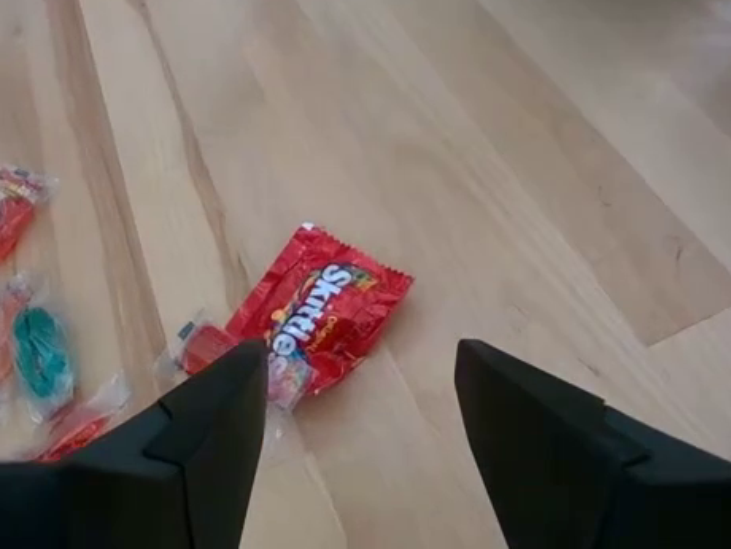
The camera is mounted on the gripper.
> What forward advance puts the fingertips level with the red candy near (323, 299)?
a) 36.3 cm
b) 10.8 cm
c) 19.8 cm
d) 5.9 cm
b
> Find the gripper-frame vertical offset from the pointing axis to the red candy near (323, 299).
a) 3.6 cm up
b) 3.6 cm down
b
